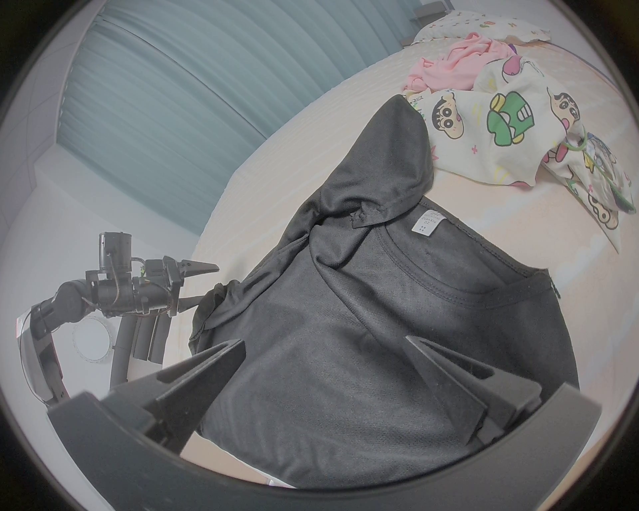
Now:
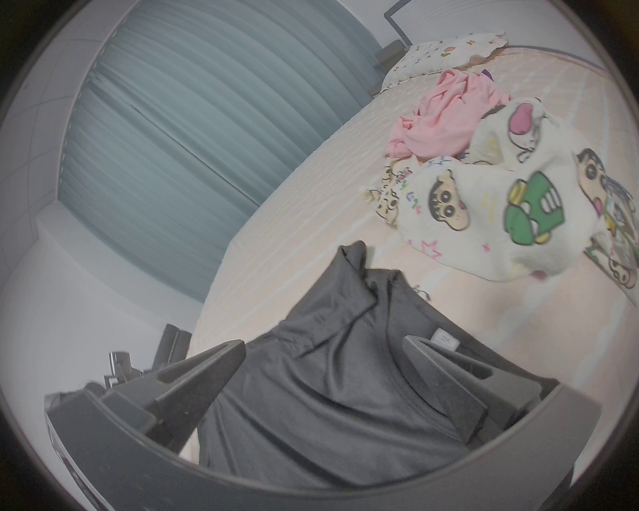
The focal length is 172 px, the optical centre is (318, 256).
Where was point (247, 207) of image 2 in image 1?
[255, 139]
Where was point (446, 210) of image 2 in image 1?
[446, 122]
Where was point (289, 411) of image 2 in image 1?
[283, 292]
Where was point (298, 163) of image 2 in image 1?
[314, 100]
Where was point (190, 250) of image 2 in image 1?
[192, 182]
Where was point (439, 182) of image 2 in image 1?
[443, 100]
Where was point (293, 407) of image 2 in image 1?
[287, 288]
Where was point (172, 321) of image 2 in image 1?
[168, 253]
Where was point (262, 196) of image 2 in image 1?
[270, 128]
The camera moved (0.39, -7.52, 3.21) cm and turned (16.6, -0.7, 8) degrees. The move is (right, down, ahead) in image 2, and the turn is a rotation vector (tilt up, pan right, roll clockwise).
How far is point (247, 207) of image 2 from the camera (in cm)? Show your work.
Same point in image 1: (255, 139)
Lens distortion: too large to triangulate
Depth by eye ~ 146.3 cm
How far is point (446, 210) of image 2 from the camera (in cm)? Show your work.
Same point in image 1: (446, 122)
Lens distortion: too large to triangulate
Depth by eye ~ 12.9 cm
